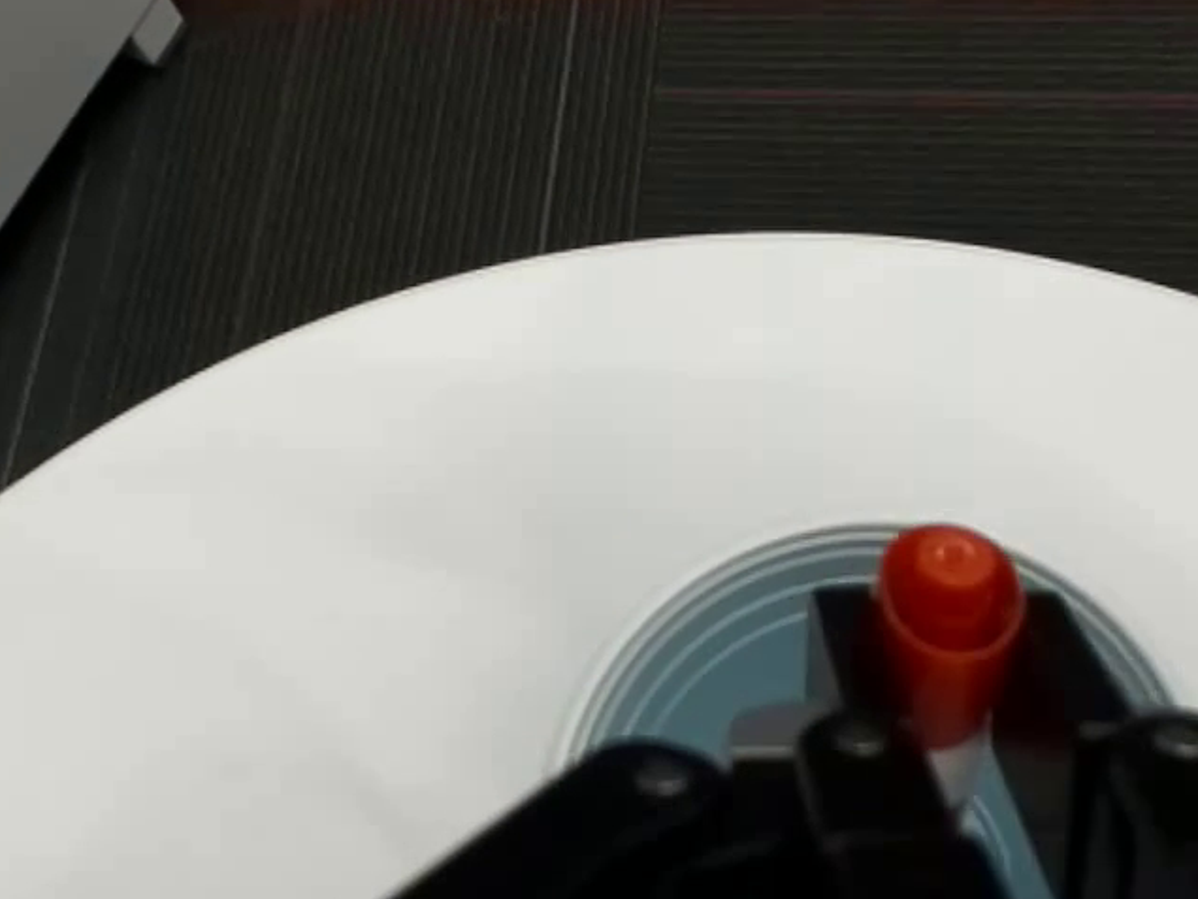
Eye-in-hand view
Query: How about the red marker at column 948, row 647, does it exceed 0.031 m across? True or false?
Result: false
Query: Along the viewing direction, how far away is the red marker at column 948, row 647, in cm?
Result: 15.2 cm
